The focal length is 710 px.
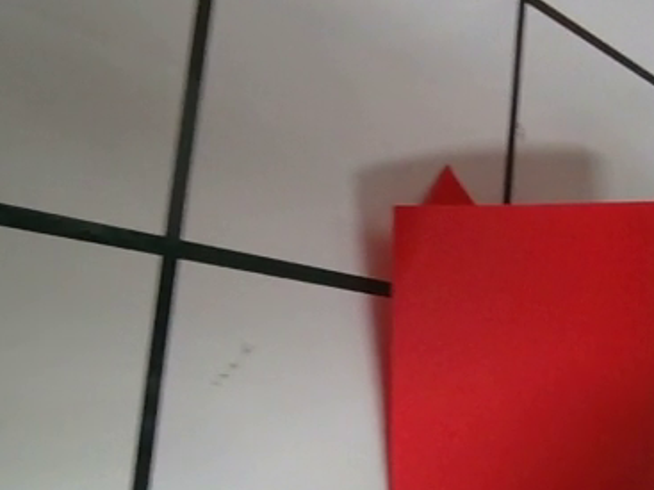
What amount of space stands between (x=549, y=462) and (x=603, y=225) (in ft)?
0.224

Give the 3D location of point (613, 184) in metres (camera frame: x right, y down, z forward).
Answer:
(0.102, -0.022, 0.243)

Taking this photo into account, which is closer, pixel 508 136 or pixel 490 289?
pixel 490 289

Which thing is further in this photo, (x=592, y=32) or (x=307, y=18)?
(x=592, y=32)

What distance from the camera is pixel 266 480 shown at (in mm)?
157

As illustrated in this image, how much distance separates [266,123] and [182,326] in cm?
5.0

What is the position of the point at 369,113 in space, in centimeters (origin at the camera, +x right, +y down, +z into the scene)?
(1.1, -3.3, 18.2)

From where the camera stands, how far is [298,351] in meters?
0.164

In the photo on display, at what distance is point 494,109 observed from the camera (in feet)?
0.686

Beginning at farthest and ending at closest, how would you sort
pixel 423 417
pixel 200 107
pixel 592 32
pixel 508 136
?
pixel 592 32 → pixel 508 136 → pixel 423 417 → pixel 200 107

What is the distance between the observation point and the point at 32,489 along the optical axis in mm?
131

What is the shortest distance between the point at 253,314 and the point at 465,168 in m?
0.079

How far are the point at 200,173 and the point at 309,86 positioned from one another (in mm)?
36

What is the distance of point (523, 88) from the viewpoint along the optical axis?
0.714 feet

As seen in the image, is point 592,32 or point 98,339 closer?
point 98,339

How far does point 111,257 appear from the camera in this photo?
0.143m

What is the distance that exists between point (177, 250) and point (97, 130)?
0.027 metres

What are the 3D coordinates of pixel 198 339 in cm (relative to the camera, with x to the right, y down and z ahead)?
(-2.7, 2.0, 15.1)

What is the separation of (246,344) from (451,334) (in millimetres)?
54

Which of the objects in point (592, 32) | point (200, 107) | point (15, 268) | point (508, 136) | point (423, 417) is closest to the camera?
point (15, 268)

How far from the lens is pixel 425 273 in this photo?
0.579 feet

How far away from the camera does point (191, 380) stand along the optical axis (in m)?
0.150

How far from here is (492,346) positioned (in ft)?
0.598
